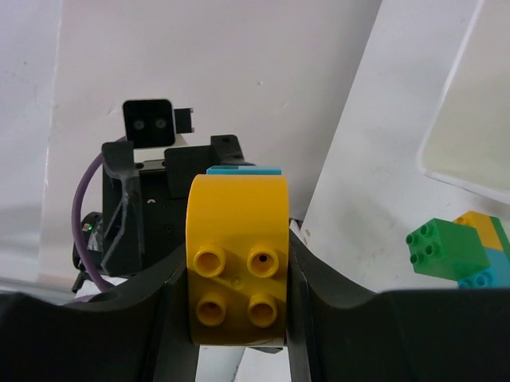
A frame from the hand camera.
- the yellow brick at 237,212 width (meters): 0.032
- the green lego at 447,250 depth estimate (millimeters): 215
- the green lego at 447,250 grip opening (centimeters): 5.2
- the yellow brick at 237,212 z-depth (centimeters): 10.1
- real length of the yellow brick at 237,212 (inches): 2.3
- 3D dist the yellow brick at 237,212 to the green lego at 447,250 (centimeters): 18.1
